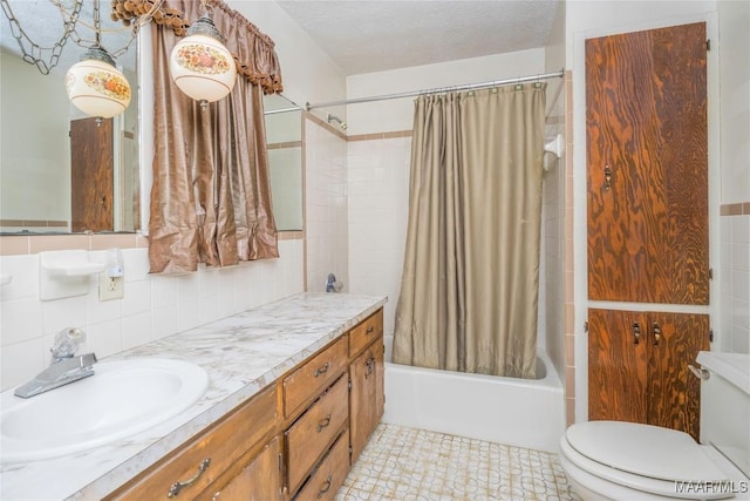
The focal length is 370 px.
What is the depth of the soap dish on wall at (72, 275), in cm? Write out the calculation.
Endpoints: (39, 267), (105, 267)
Actual size ≈ 17.9 cm
Apparent size = 105 − 39 = 66 px
Distance from the camera = focal length × actual size / apparent size = 370 × 17.9 / 66 = 100.3 cm
